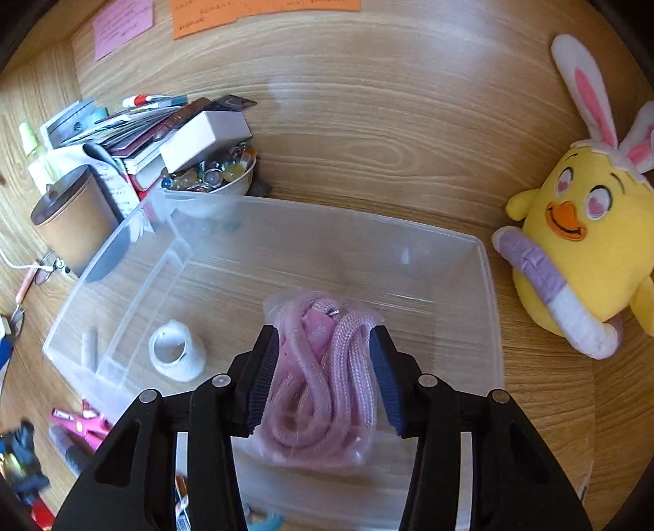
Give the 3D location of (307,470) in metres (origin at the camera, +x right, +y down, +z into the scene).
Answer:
(-0.009, 0.124, 0.120)

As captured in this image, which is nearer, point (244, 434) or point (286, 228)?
point (244, 434)

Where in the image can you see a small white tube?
(89, 349)

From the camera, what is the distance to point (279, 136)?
24.6 cm

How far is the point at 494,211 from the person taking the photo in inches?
9.52

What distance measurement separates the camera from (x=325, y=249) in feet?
0.599

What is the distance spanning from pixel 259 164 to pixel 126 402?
284 mm

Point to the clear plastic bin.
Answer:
[487, 286]

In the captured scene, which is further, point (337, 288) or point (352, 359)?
point (337, 288)

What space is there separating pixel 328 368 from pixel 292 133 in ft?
0.756

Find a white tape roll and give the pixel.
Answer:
[178, 353]

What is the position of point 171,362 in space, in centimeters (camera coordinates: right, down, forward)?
(-9.7, 5.9, 13.4)

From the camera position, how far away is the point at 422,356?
16.7cm

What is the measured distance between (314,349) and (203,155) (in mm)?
206

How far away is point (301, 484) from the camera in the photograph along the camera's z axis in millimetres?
114

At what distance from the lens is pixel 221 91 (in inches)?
8.35

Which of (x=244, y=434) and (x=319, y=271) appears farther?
(x=319, y=271)

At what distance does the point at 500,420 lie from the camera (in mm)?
52

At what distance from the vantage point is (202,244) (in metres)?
0.227

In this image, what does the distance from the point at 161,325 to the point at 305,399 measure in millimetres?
142
